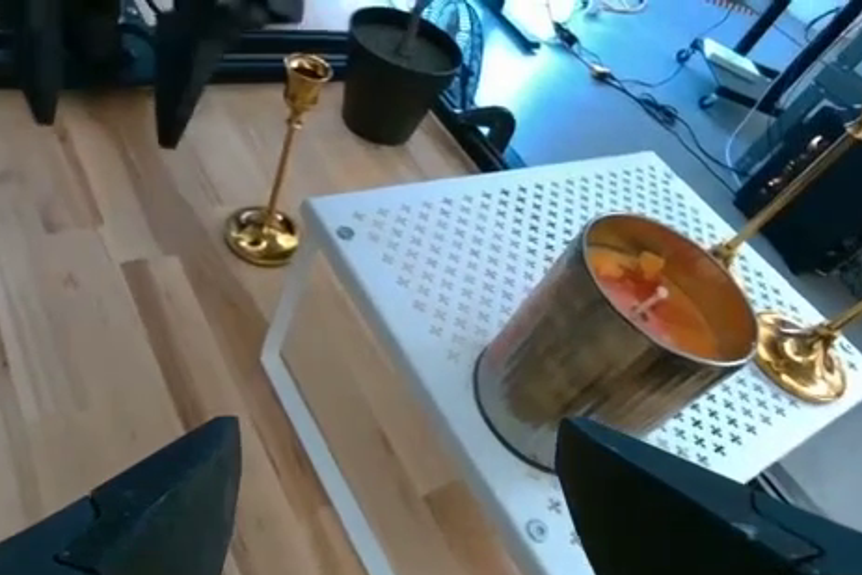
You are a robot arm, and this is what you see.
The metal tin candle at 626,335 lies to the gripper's right.
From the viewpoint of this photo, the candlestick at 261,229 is 505 mm away.
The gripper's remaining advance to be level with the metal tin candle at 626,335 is 97 mm.
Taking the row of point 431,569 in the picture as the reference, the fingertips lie above it.
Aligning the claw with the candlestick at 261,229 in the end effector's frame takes 90 mm to the left and 40 mm down.
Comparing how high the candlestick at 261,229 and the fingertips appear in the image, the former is higher.
